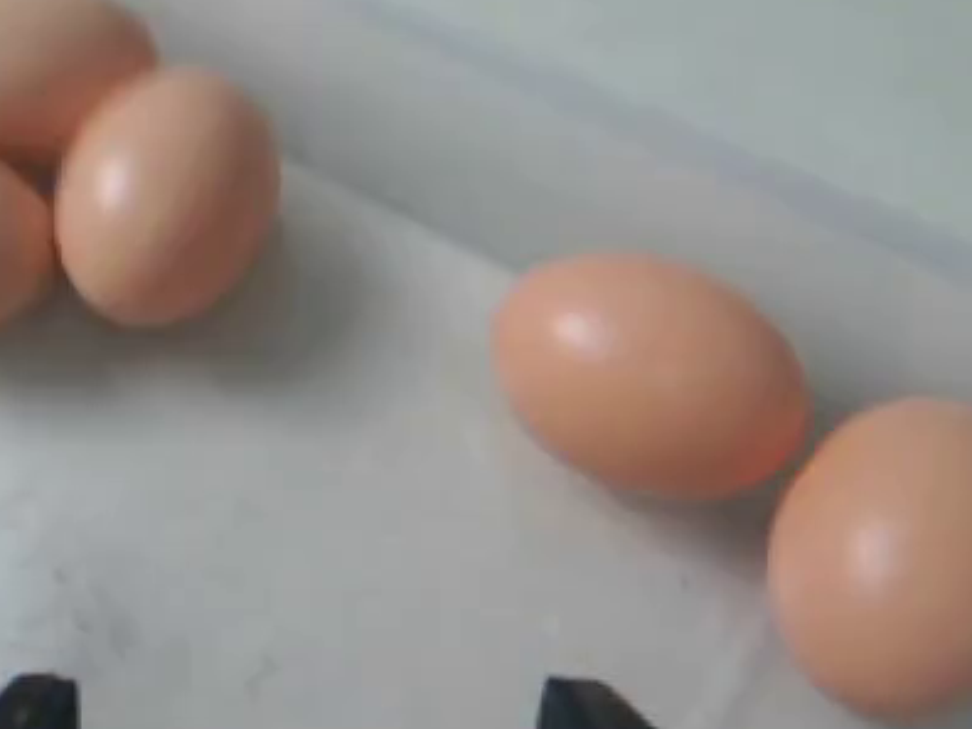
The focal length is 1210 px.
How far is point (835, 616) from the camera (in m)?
0.194
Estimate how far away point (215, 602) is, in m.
0.239
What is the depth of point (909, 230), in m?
0.262
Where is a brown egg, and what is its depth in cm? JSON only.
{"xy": [916, 528], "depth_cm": 19.0}
